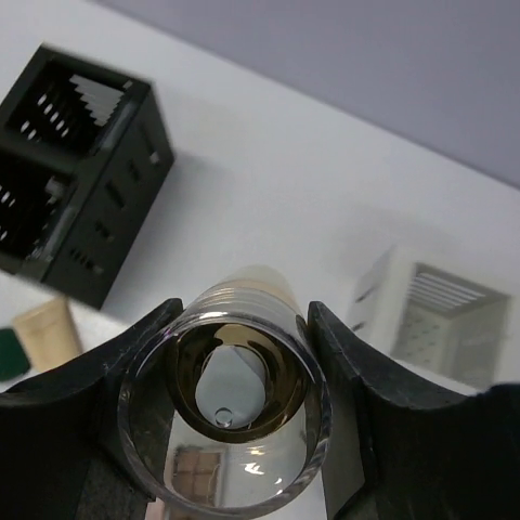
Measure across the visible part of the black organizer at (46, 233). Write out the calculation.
True size ≈ 18.6 cm
Edges: (7, 272), (109, 69)
Size in pixels = √((109 − 7)² + (272 − 69)²) = 227 px
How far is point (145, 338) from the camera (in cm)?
10.5
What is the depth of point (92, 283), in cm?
38.7
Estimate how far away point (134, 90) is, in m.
0.352
